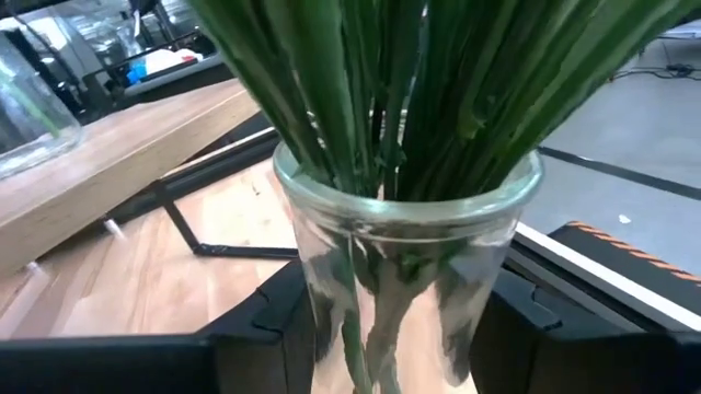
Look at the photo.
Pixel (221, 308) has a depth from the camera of 27.1 cm.
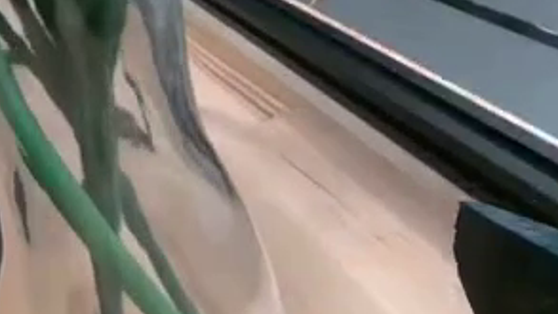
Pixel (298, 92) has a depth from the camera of 28.3 cm.
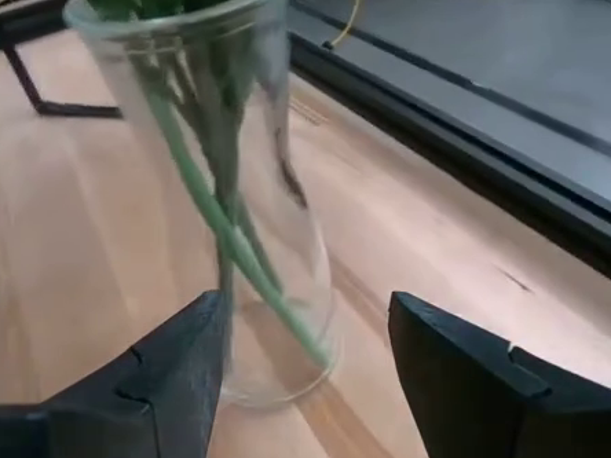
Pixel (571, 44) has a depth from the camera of 208.8 cm.
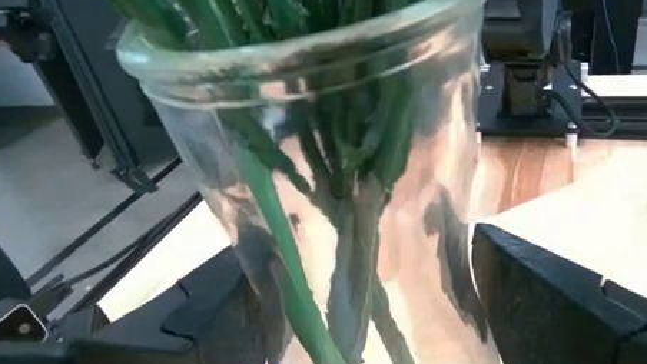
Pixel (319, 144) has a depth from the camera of 6.7 cm.
